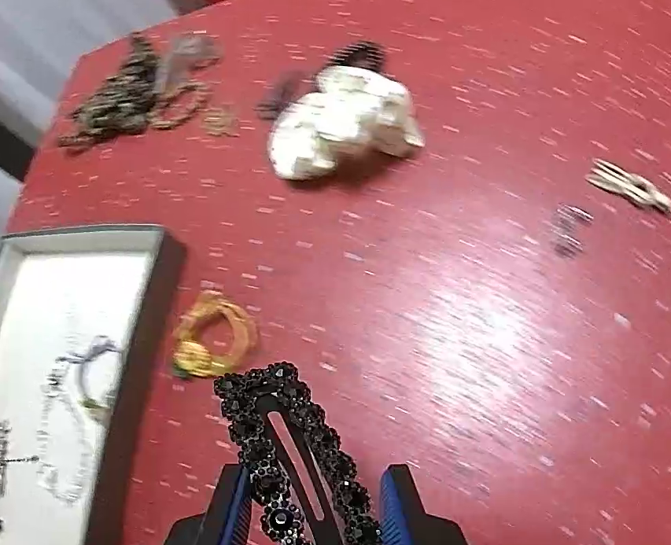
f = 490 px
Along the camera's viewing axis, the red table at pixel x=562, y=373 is 233 millimetres out.
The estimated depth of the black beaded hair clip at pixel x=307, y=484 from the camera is 117 millimetres.
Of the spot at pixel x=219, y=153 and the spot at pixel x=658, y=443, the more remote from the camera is the spot at pixel x=219, y=153.
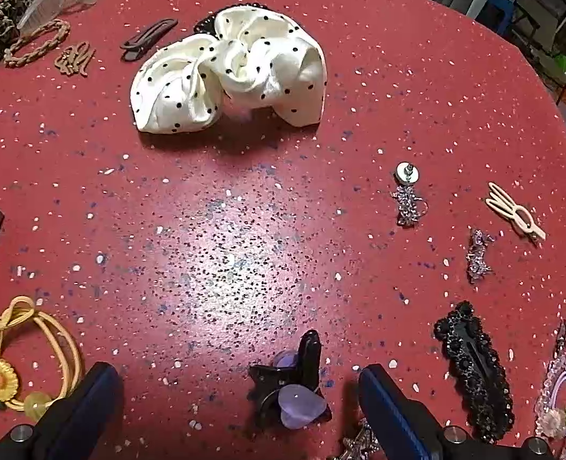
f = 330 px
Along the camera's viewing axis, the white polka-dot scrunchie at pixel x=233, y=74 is 116 millimetres out.
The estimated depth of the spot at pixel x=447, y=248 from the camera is 158 millimetres.
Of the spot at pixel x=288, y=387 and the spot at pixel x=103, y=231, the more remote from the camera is the spot at pixel x=103, y=231.
